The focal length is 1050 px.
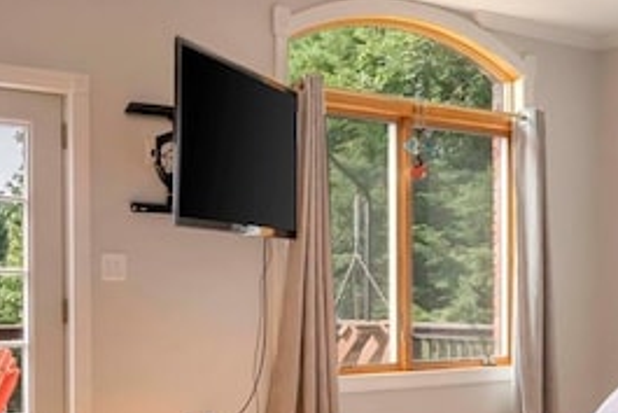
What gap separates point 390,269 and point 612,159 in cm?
174

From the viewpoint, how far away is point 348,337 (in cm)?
546

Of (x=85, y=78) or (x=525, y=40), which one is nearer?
(x=85, y=78)

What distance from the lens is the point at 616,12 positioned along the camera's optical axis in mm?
5915

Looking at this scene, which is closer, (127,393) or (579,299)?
(127,393)

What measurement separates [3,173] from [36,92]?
36cm

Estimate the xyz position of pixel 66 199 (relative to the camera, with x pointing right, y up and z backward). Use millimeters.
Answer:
(-1011, 23, -4497)

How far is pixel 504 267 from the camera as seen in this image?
6067 mm

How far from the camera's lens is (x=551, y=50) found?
6.30 metres

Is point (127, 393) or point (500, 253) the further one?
point (500, 253)

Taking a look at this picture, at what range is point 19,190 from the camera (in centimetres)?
444

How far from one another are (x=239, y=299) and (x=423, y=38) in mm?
1908

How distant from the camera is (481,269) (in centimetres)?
602

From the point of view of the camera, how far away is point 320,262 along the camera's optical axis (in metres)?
5.03

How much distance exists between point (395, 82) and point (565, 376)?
2044mm

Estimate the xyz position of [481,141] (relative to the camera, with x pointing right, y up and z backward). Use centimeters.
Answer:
(100, 37, -608)

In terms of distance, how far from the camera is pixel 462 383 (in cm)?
573

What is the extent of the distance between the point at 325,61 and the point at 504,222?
1.47 m

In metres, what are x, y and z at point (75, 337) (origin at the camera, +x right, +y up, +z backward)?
(-0.97, -0.55, -4.42)

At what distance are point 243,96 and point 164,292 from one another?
3.13 feet

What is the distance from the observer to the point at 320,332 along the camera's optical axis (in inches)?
196
